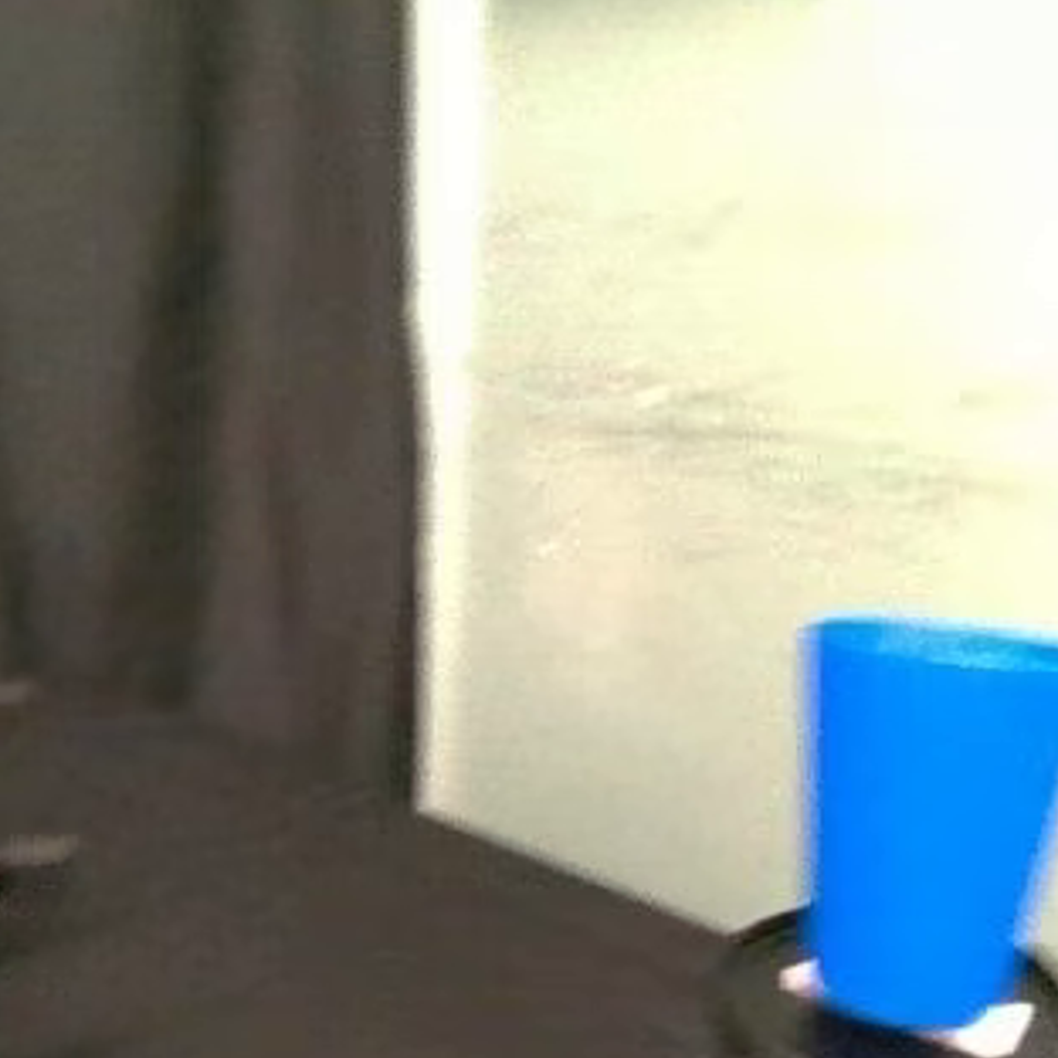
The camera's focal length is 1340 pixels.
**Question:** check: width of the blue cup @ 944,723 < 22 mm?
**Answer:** no

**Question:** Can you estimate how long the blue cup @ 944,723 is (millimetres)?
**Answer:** approximately 94 mm

